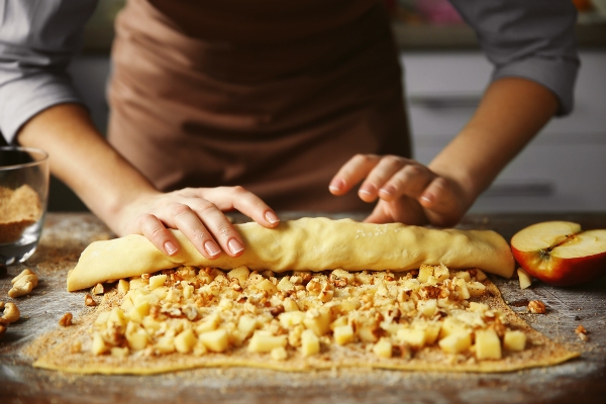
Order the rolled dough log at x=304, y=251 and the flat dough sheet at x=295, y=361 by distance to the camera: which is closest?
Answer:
flat dough sheet
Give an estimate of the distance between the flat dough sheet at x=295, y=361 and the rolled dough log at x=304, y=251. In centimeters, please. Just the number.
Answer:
15.3
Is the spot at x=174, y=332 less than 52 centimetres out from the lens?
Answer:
nope
